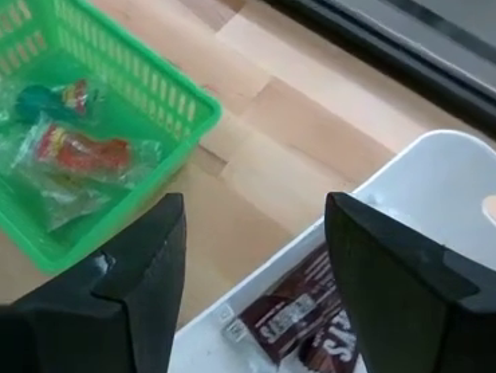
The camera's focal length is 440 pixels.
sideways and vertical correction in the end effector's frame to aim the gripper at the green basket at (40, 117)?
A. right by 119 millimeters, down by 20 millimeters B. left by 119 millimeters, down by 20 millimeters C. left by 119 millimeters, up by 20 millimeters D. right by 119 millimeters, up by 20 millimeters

B.

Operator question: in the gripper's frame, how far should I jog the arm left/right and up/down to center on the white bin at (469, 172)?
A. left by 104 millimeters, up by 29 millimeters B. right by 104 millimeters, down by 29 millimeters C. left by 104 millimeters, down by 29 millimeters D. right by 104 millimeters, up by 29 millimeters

B.

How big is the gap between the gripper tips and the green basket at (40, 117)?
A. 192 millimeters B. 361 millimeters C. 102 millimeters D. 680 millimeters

A.

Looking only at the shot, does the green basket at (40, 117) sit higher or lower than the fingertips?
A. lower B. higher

B.

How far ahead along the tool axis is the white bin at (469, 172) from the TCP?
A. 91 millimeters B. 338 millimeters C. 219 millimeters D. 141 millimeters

A.

